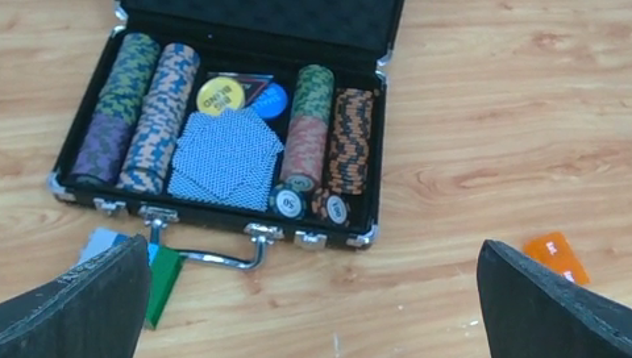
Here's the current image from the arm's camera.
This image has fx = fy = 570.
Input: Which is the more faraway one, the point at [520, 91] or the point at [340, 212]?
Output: the point at [520, 91]
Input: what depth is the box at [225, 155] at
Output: 55.3 cm
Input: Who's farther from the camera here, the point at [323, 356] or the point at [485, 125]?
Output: the point at [485, 125]
